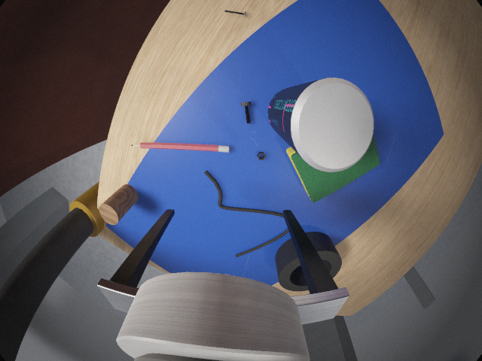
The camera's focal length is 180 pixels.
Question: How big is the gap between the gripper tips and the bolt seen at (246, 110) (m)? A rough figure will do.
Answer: 0.12

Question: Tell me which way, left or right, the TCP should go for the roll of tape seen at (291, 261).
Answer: right

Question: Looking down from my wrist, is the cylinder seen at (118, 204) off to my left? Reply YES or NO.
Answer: YES

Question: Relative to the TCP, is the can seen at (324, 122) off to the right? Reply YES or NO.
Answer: YES

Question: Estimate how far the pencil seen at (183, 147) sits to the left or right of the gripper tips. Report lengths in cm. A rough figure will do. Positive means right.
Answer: -6

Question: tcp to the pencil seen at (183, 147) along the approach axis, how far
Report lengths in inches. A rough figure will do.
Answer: 3

